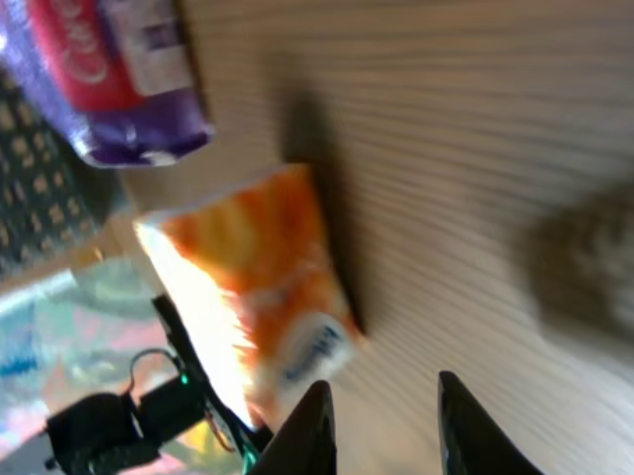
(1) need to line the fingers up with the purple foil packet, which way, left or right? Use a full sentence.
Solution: The purple foil packet is positioned to the gripper's left.
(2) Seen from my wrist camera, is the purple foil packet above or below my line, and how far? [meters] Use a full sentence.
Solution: In end-effector coordinates, the vertical delta from the gripper's pointing axis to the purple foil packet is 0.068 m up.
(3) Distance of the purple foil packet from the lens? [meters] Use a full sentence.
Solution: The purple foil packet lies at roughly 0.165 m from the camera.
